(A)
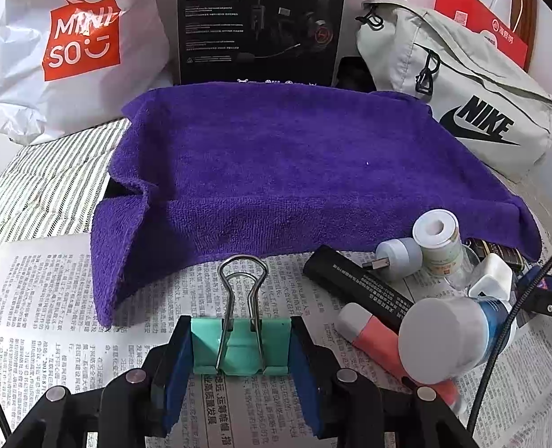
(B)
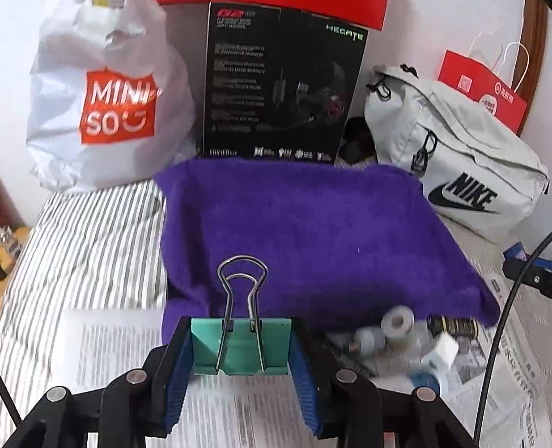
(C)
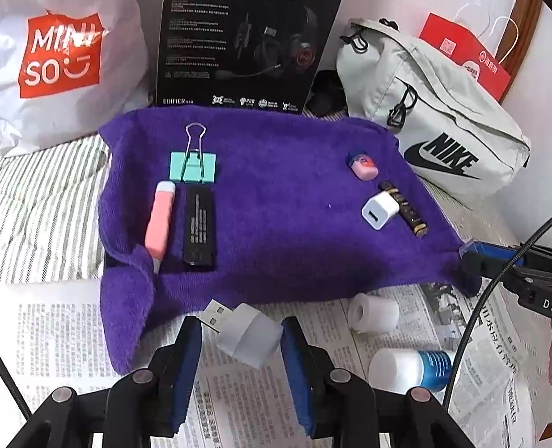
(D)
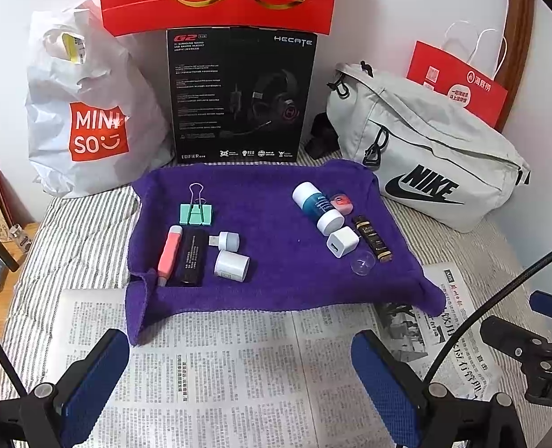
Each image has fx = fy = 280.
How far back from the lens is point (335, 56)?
44.1 centimeters
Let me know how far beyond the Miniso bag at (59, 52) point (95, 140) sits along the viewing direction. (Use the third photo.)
10.7 centimeters
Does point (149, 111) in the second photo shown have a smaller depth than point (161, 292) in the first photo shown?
Nope
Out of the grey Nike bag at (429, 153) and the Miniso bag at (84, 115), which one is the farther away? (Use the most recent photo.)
The grey Nike bag
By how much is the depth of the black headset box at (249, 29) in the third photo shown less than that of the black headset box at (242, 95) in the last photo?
11.1 centimeters
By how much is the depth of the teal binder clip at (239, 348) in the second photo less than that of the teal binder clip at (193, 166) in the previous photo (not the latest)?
13.6 centimeters
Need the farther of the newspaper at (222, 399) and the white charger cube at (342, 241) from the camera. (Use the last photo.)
The white charger cube
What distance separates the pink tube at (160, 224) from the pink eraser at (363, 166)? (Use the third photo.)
23.6 centimeters
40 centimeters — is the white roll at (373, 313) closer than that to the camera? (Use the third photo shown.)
Yep
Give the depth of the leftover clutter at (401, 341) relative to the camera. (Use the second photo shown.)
19.4 centimeters
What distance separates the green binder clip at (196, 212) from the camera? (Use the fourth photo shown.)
34.2 centimeters
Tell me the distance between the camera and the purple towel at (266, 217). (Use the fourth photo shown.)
37.1 centimeters
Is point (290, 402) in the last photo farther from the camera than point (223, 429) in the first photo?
Yep
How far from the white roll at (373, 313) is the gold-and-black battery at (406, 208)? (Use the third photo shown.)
16.8 centimeters
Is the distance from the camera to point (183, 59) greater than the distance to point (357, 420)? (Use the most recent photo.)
Yep
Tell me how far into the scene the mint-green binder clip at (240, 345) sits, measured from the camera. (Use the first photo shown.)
10.2 centimeters
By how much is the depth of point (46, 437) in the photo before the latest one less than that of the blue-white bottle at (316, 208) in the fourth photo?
31.9 centimeters
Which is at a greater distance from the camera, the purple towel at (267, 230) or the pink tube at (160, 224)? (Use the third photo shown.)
The purple towel
